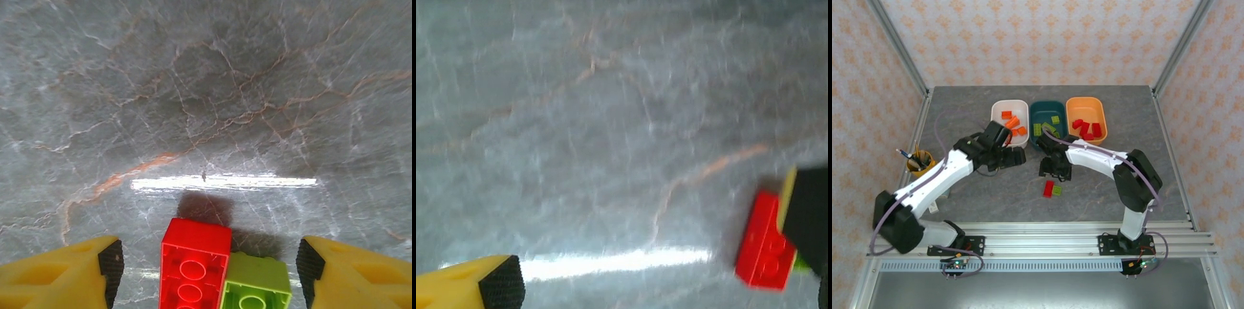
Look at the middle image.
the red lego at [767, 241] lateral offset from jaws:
Right: 66 millimeters
